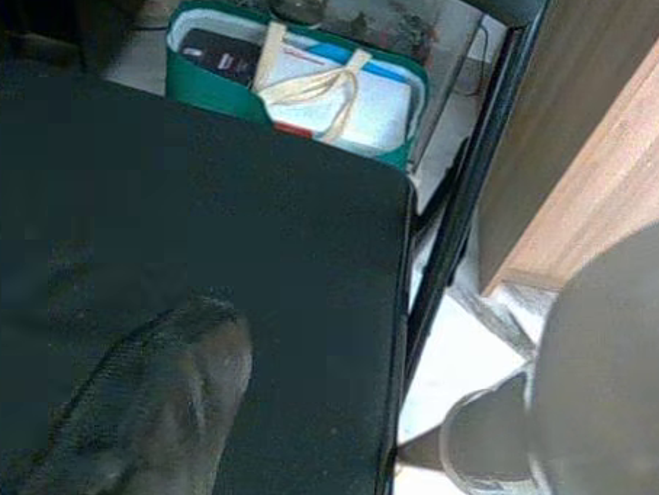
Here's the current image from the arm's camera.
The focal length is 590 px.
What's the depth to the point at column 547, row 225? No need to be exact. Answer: Roughly 84 cm
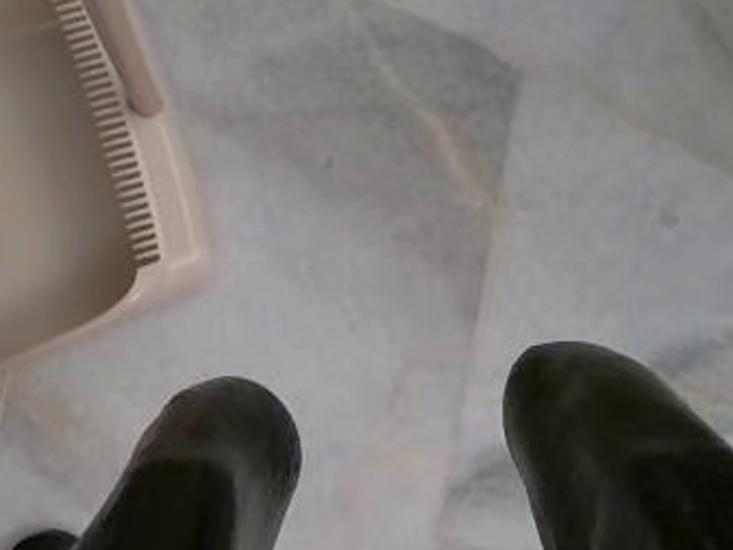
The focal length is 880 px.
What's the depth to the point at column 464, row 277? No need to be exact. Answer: Roughly 68 cm
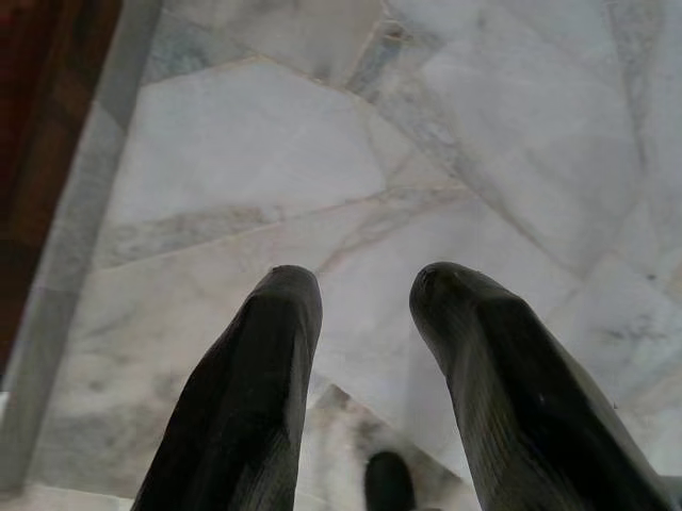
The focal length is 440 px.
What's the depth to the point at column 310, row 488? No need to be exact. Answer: Roughly 63 cm
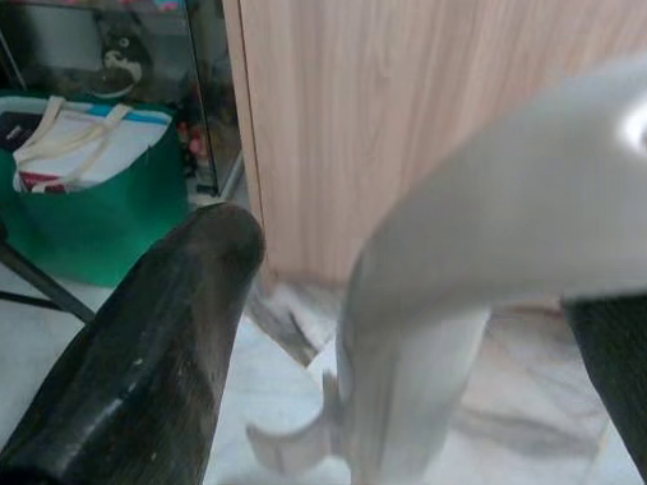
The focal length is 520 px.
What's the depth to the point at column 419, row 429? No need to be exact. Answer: Roughly 10 cm
